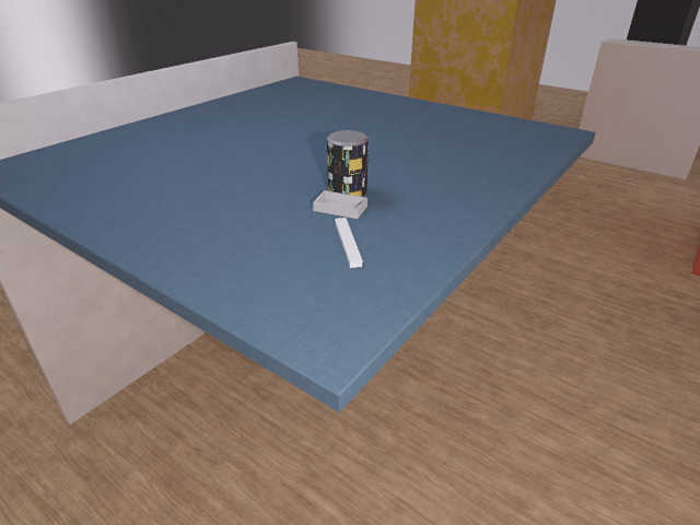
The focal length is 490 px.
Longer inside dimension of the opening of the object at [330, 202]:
7.8 cm
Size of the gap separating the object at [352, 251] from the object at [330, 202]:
2.2 cm
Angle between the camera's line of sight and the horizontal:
33°
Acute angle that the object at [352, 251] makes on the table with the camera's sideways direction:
79°
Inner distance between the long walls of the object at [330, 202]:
4.5 cm
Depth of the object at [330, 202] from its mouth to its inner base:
1.4 cm
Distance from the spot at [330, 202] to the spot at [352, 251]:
18.2 cm
